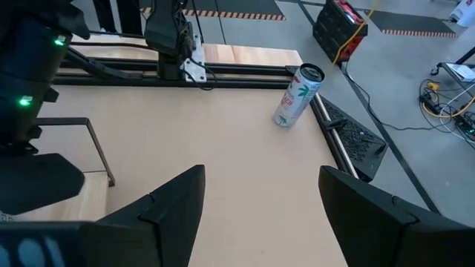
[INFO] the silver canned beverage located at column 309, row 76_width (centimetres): 5
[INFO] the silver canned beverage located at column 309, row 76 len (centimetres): 16
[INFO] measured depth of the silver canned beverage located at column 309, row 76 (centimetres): 48
